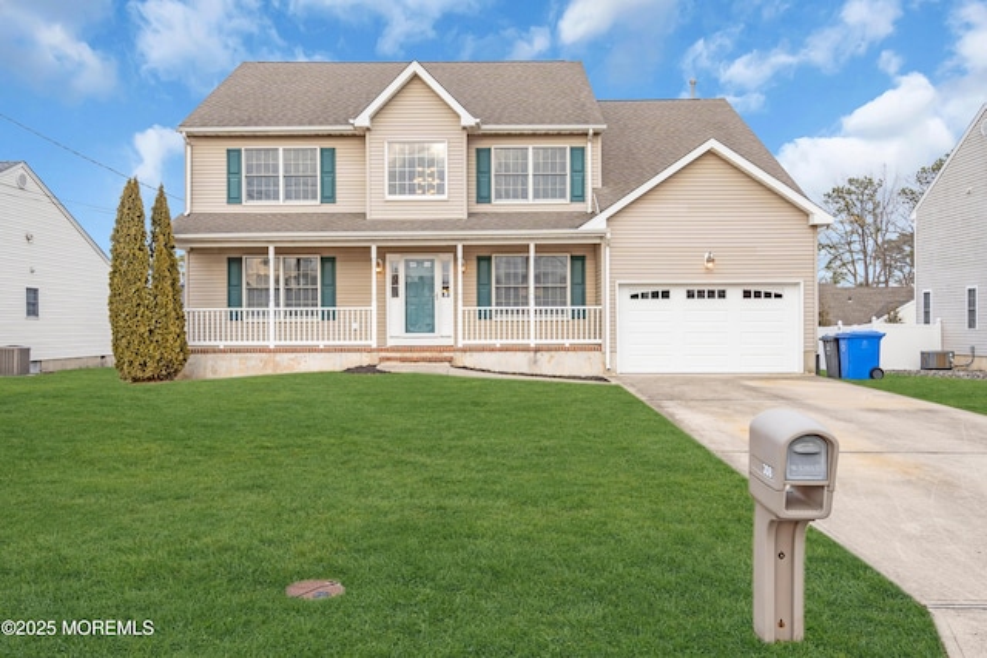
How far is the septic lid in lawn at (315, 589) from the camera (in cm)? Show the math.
Edges: (285, 589), (345, 589)
Physical size: about 31.4 cm
Size in the image = 345 - 285 = 60 px
Focal length: about 640 px
Depth = focal length * physical size / size in the image = 640 * 31.4 / 60 = 334.9 cm
